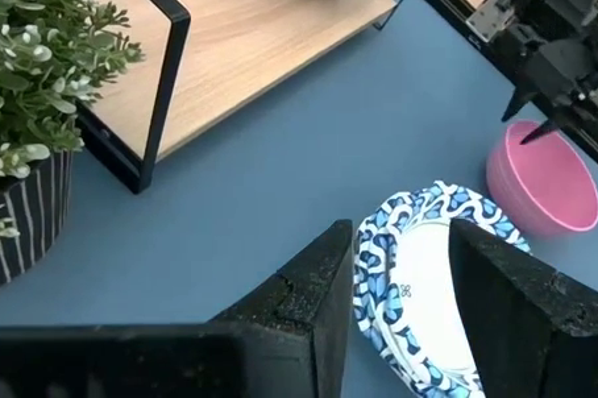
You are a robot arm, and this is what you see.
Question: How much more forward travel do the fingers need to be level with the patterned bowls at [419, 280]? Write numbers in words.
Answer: two hundred twenty-eight millimetres

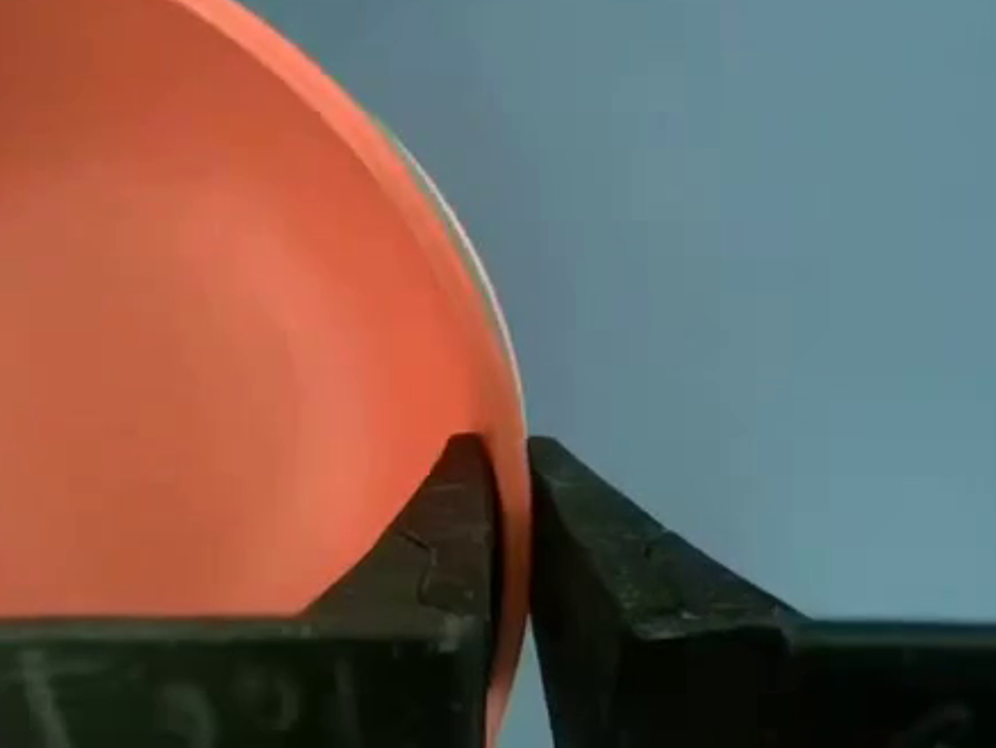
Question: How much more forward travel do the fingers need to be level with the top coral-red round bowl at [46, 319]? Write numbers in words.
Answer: twenty-one millimetres

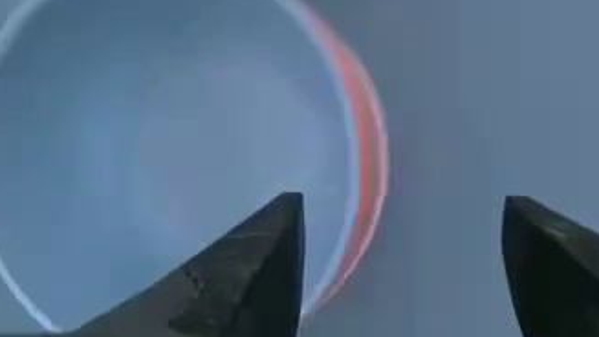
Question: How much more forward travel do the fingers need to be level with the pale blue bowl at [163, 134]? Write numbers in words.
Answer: one hundred eighty millimetres

